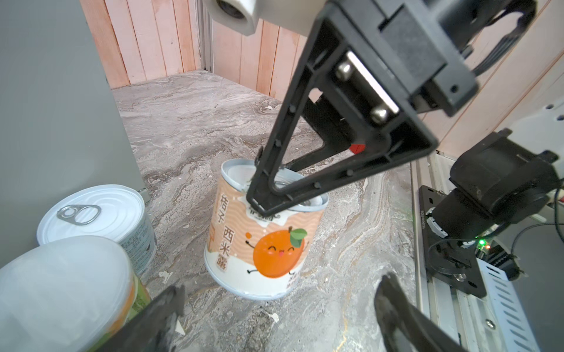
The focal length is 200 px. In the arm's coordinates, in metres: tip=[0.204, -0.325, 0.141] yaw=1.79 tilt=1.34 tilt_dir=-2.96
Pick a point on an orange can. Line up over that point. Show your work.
Orange can: at (262, 244)
Going straight down, the gripper lands: below the picture
Error right in the picture ≈ -0.007 m
Error up in the picture ≈ 0.024 m
Picture right, in the arm's axes = (cos(yaw), sin(yaw)) = (cos(1.79), sin(1.79)) = (-0.217, 0.976)
Picture up, in the arm's axes = (-sin(yaw), cos(yaw)) = (-0.976, -0.217)
Move = error right × picture right + error up × picture up = -0.007 × (-0.217, 0.976) + 0.024 × (-0.976, -0.217) = (-0.022, -0.012) m
New position = tip + move = (0.204, -0.325) + (-0.022, -0.012) = (0.182, -0.337) m
Distance to move = √((-0.022)² + (-0.012)²) = 0.025 m
Already lined up (within 0.02 m)? 0.025 ≥ 0.02, so no
